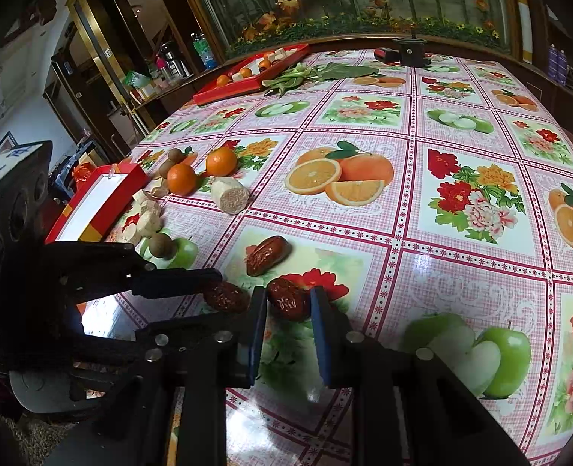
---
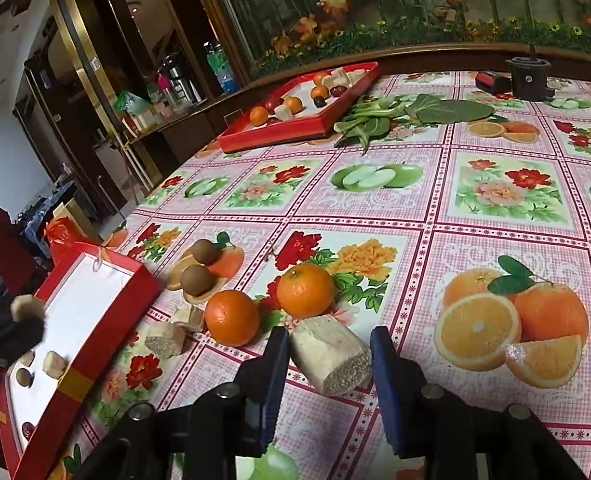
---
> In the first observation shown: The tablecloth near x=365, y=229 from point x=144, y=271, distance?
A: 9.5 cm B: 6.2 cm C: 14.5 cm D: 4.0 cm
C
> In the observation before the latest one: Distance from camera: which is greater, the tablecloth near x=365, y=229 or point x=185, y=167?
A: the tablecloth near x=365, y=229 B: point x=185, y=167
B
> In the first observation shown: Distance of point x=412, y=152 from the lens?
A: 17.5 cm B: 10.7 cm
A
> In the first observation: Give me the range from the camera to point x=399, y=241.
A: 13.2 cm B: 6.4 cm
A
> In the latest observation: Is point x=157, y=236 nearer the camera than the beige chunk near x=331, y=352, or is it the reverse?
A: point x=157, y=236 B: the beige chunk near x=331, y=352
B
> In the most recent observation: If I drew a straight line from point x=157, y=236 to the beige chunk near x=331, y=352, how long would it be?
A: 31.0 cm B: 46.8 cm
A
